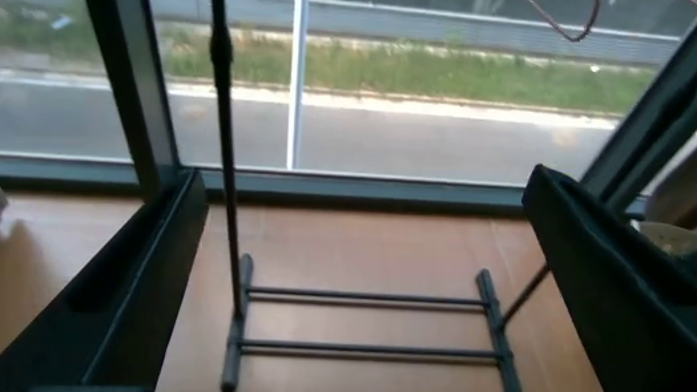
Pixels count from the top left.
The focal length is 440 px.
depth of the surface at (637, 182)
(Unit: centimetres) 147.4 cm.
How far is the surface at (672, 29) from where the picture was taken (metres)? 1.257 m.
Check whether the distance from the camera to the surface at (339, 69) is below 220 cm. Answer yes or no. Yes.
